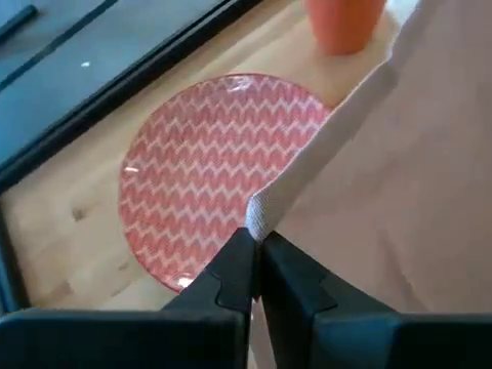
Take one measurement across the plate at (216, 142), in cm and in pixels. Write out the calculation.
Real size ≈ 21.1 cm
Edges: (132, 251), (270, 76)
Size in the image = √((270 - 132)² + (251 - 76)²) = 223 px
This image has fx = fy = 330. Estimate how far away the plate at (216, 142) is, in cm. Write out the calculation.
Depth = focal length × real size / size in the image = 330 × 21.1 / 223 = 31.2 cm
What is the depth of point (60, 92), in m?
1.57
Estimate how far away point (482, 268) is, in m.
0.23
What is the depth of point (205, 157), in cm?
33.0
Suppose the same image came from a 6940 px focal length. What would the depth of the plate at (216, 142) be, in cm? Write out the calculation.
Depth = focal length × real size / size in the image = 6940 × 21.1 / 223 = 656.7 cm
